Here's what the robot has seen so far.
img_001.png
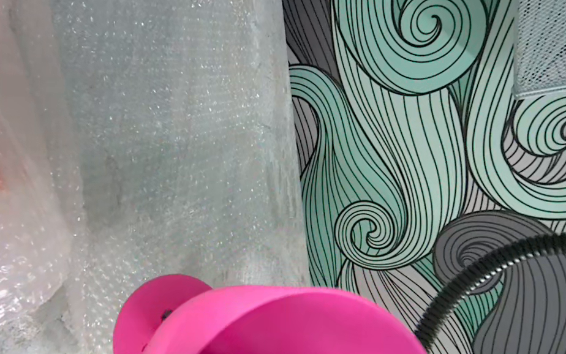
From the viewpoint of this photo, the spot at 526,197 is 63.7 cm away.
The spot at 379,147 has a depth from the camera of 70.0 cm.
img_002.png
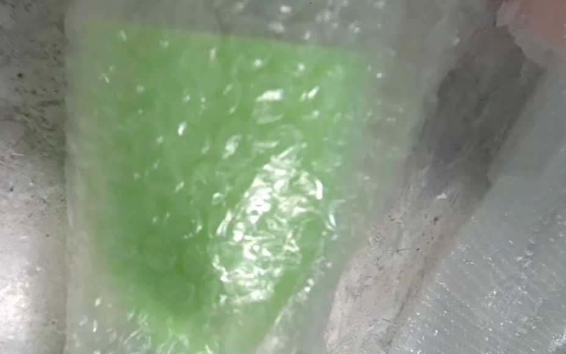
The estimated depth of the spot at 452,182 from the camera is 31.7 cm.
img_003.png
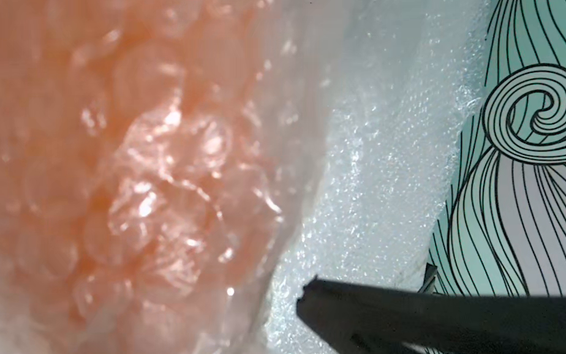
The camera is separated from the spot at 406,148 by 43.0 cm.
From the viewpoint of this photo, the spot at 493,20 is 61.7 cm away.
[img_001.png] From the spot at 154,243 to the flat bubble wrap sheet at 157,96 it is 13.3 cm.
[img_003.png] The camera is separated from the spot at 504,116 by 63.4 cm.
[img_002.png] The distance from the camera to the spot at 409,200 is 29.1 cm.
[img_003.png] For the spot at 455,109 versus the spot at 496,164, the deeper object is the spot at 496,164.
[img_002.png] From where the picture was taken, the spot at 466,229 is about 35.0 cm away.
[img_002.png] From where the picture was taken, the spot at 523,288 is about 45.7 cm away.
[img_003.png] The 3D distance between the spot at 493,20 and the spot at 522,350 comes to 59.1 cm.
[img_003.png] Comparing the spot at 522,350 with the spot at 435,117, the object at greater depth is the spot at 435,117.
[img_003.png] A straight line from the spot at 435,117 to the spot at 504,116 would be 20.4 cm long.
